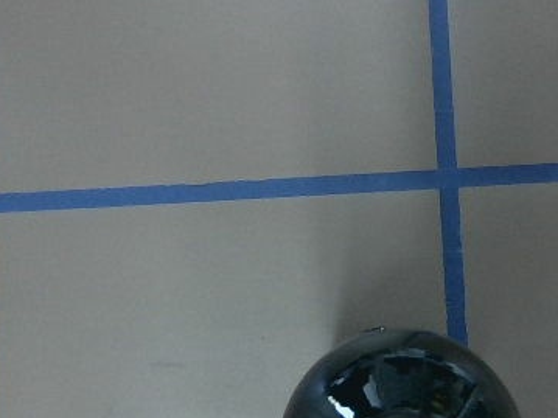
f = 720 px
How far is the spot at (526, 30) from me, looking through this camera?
36.5cm
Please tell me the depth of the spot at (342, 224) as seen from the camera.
36.3cm
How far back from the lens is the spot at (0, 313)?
37.7cm
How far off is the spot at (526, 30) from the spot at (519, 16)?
0.8cm
